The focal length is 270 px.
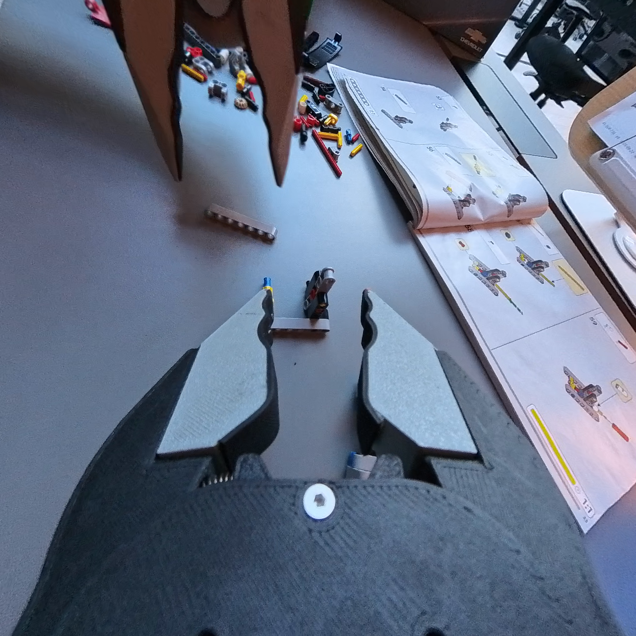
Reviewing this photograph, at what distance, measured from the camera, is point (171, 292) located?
17.5 centimetres

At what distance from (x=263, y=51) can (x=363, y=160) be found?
0.530ft

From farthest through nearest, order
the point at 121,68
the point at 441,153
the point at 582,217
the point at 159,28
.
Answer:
the point at 582,217 → the point at 441,153 → the point at 121,68 → the point at 159,28

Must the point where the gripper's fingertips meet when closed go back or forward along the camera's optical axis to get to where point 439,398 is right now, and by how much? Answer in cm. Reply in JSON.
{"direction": "back", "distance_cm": 7.7}

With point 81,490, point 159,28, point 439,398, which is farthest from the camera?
point 159,28

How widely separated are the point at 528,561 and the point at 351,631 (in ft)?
0.100

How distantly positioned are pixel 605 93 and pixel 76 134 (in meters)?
0.527

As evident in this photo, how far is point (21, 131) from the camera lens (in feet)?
0.625

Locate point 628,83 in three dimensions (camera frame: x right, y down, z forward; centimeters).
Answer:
(33.6, -25.3, 28.8)

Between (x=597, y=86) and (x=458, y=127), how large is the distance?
223.6 cm

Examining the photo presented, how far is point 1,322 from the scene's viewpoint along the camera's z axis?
14.3cm

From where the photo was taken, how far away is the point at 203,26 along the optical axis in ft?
0.557

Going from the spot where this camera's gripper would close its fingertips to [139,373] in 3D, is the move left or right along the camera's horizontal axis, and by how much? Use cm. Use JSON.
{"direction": "left", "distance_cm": 10.1}

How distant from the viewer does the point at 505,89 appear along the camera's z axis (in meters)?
0.498

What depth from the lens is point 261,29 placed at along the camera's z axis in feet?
0.483

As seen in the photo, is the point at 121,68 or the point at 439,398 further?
the point at 121,68

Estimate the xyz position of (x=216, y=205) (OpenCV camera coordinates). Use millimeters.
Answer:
(-77, -86, 203)

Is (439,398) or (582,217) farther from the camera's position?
(582,217)

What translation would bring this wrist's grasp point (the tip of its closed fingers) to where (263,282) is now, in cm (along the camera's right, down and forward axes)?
(-4.0, -1.2, 4.4)

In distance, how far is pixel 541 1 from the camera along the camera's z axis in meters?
3.159

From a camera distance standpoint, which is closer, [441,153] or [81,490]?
[81,490]

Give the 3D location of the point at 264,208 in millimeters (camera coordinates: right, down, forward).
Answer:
(-45, -92, 225)

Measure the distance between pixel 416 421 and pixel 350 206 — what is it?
0.754 ft

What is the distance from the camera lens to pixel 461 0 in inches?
18.57

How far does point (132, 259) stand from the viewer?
176mm

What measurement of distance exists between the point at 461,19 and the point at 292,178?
559 millimetres

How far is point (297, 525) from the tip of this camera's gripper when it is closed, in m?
0.118
